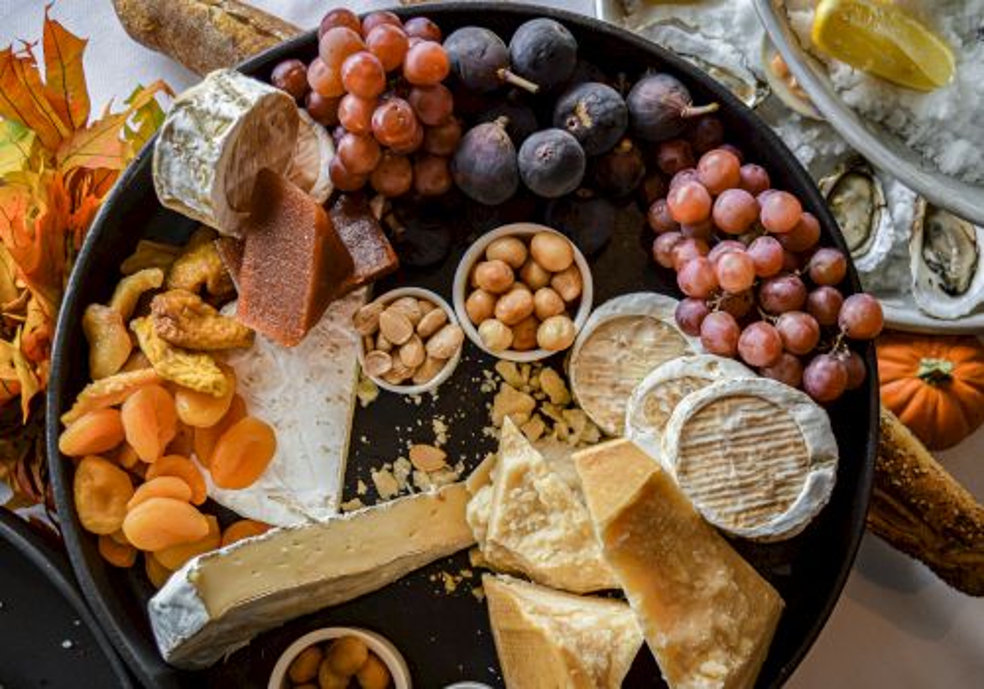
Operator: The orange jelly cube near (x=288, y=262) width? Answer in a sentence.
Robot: A gripper closing on the orange jelly cube near (x=288, y=262) needs an opening of about 0.048 meters.
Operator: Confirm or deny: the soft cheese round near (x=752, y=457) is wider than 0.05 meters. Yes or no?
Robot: yes
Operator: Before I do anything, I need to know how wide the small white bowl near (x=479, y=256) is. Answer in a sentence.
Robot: The breadth of the small white bowl near (x=479, y=256) is about 0.064 meters.
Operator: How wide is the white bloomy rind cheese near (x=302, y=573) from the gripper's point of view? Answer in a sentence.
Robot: The physical width of the white bloomy rind cheese near (x=302, y=573) comes out to 0.038 meters.
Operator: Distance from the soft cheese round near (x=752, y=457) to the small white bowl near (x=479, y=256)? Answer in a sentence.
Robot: The direct distance between the small white bowl near (x=479, y=256) and the soft cheese round near (x=752, y=457) works out to 0.159 meters.
